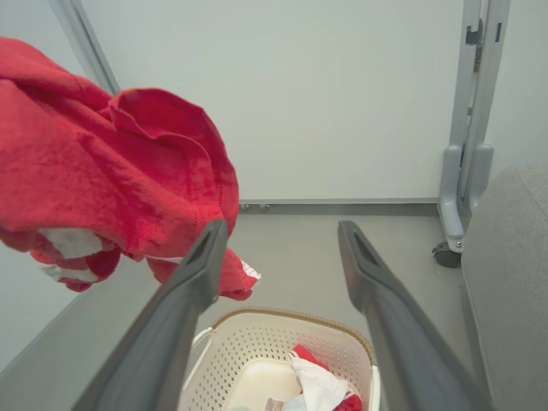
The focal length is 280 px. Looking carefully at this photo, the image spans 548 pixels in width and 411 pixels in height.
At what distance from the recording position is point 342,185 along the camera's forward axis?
86.3cm

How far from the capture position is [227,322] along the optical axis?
51.9cm

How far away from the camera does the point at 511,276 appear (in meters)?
0.345

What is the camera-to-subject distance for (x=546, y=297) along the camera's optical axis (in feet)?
0.929

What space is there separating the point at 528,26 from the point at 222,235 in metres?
0.772

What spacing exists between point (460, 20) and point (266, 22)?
42.1cm

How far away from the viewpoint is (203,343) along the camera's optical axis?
48.5 centimetres

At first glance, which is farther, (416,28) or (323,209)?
(323,209)

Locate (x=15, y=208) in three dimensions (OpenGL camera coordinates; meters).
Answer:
(-0.115, -0.001, -0.120)

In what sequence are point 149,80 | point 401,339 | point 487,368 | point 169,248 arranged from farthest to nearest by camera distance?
point 149,80 > point 487,368 > point 169,248 > point 401,339

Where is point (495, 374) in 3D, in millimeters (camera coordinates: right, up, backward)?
(293, -223, -360)

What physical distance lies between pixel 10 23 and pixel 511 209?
3.462 ft

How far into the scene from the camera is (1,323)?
60.7 centimetres

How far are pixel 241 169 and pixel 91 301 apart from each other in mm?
637

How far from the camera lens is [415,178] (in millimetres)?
783

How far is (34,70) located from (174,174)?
0.289ft

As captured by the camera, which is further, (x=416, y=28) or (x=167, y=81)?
(x=167, y=81)

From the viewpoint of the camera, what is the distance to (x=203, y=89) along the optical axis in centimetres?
81.6

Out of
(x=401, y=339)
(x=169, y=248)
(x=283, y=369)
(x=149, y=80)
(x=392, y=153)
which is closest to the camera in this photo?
(x=401, y=339)

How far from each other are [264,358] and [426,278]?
0.423 meters

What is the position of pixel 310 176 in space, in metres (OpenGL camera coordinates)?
(0.116, 0.092, -0.877)

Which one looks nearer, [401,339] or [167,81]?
[401,339]

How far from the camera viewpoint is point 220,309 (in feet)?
2.336
